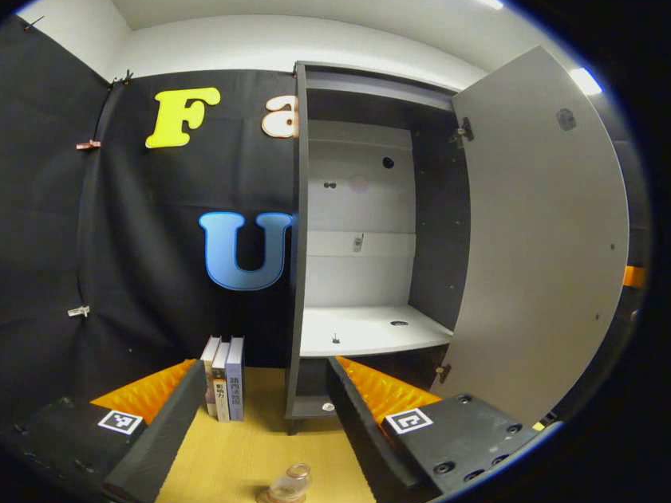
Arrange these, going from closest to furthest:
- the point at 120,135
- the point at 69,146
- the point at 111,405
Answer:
the point at 111,405, the point at 69,146, the point at 120,135

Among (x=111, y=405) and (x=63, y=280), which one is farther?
(x=63, y=280)

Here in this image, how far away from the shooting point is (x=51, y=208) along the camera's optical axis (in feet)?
1.29

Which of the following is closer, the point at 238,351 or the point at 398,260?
the point at 238,351

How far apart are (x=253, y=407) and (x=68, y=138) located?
3.872ft

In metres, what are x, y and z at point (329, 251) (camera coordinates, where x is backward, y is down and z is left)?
(-0.704, 0.000, 0.015)

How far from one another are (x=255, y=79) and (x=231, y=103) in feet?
0.57

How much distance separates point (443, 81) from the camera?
989 millimetres

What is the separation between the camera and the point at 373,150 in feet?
2.34

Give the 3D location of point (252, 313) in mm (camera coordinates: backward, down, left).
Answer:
(-830, 250, 279)

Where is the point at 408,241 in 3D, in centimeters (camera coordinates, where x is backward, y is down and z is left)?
(-76.0, -3.0, -22.7)

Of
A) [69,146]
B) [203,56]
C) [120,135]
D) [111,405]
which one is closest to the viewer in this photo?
[111,405]

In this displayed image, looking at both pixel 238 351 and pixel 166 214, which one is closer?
pixel 238 351

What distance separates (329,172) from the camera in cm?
69.0

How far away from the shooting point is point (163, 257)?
0.72 meters

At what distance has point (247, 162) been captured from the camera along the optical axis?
78.2 cm

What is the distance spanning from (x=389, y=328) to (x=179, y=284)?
686 millimetres

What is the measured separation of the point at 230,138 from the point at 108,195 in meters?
0.51

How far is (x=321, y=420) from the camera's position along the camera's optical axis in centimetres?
59.2

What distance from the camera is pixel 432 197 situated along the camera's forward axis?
0.66 meters

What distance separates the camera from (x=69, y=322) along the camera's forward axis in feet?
1.54

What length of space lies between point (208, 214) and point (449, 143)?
761 millimetres

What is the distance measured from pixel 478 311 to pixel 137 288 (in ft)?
3.35
